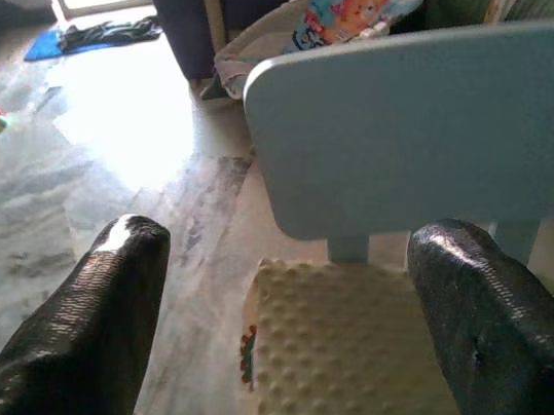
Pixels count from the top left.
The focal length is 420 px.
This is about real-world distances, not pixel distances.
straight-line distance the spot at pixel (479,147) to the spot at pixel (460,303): 0.35 m
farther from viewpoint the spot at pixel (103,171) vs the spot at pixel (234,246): The spot at pixel (103,171)
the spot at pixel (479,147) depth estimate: 0.39 m
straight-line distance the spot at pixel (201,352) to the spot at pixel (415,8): 1.06 m
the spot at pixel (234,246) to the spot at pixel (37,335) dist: 0.98 m
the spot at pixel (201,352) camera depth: 0.85 m
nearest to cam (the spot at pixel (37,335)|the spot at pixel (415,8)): The spot at pixel (37,335)
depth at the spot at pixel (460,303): 0.08 m
